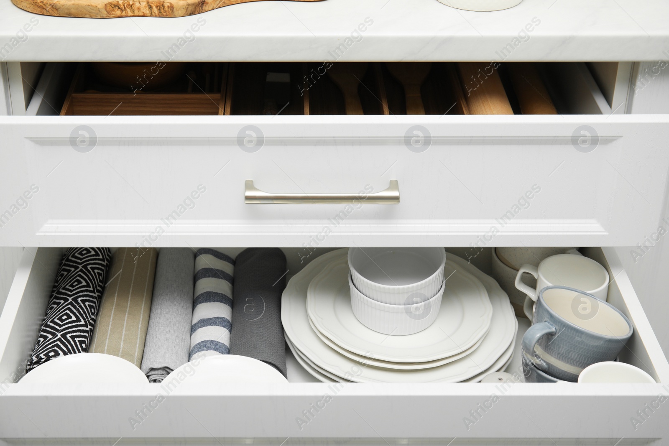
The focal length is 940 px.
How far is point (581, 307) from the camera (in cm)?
107.8
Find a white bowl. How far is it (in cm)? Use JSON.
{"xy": [85, 370], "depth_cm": 101.3}
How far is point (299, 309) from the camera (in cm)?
115.9
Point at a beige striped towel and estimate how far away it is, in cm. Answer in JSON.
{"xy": [126, 305], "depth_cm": 113.0}
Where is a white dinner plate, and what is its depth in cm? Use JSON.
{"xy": [385, 375], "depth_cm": 107.5}
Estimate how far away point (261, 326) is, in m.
1.11
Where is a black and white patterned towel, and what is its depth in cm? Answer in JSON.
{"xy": [72, 305], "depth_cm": 110.7}
